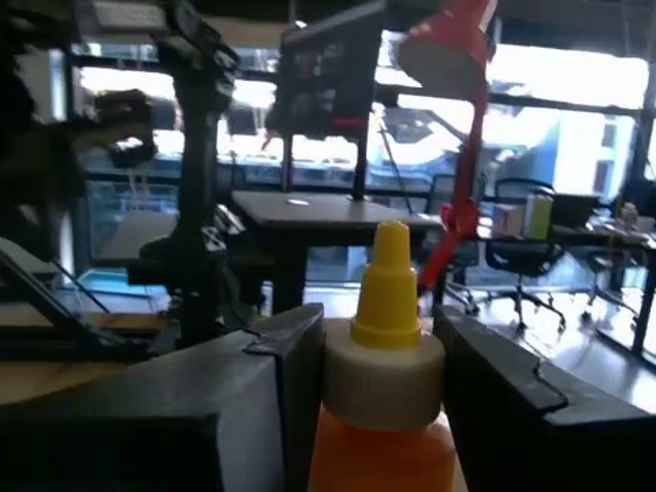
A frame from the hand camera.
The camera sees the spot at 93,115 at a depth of 0.294 meters.
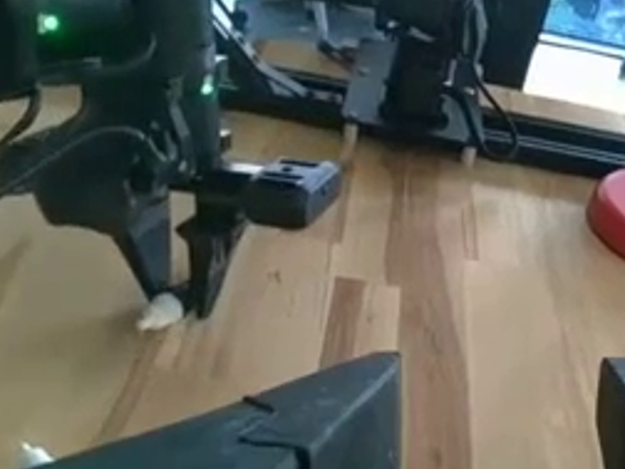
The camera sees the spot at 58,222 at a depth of 0.403 meters.
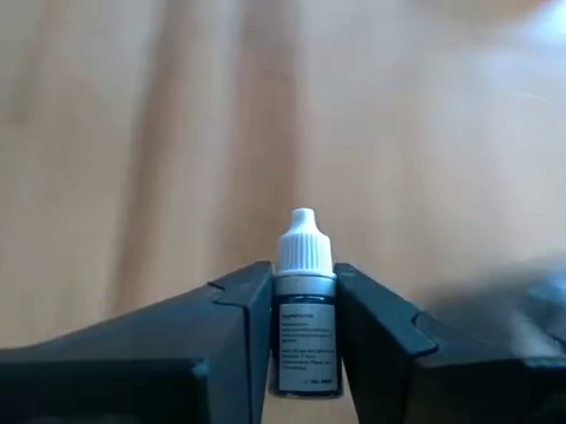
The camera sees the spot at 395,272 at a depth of 0.197 meters.
